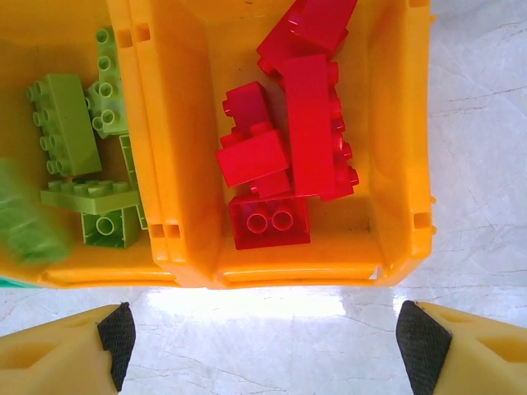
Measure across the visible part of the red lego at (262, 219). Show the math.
True size ~ 4.8 cm
Opposite edges: (232, 223), (307, 215)
Apparent size = sqrt((307 - 232)**2 + (223 - 215)**2) = 75 px
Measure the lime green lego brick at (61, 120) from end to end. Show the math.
True size ~ 6.3 cm
Opposite edges: (50, 74), (75, 175)
Apparent size = sqrt((75 - 50)**2 + (175 - 74)**2) = 104 px
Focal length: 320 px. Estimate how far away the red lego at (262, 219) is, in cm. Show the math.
Distance = focal length * true size / apparent size = 320 * 4.8 / 75 = 20.5 cm
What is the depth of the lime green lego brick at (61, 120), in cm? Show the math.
Distance = focal length * true size / apparent size = 320 * 6.3 / 104 = 19.4 cm
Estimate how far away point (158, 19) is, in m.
0.141
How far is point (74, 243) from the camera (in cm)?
23.1
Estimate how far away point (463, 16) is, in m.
0.185
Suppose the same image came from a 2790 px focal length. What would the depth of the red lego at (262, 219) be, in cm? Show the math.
Distance = focal length * true size / apparent size = 2790 * 4.8 / 75 = 178.6 cm
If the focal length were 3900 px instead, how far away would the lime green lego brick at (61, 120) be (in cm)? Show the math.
Distance = focal length * true size / apparent size = 3900 * 6.3 / 104 = 236.2 cm
